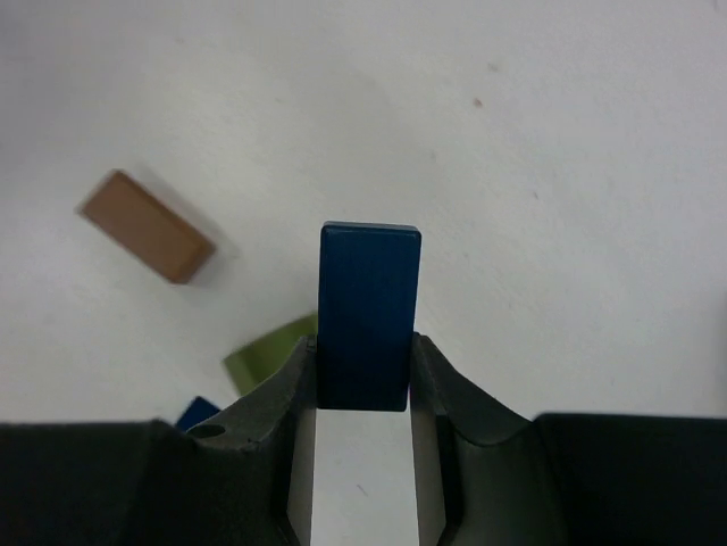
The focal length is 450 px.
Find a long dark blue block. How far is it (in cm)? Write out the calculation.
Pixel: (367, 298)
Edges: (362, 410), (371, 224)
Size in the image = sqrt((371 - 362)^2 + (410 - 224)^2) = 186 px
True size ≈ 5.5 cm
Distance = focal length * true size / size in the image = 450 * 5.5 / 186 = 13.3 cm
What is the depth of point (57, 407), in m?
0.24
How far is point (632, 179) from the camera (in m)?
0.28
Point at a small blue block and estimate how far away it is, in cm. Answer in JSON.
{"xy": [199, 411], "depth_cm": 24.7}
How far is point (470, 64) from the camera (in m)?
0.27
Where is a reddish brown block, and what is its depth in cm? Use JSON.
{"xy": [145, 224], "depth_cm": 22.3}
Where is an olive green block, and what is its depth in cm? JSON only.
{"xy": [270, 355], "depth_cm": 25.2}
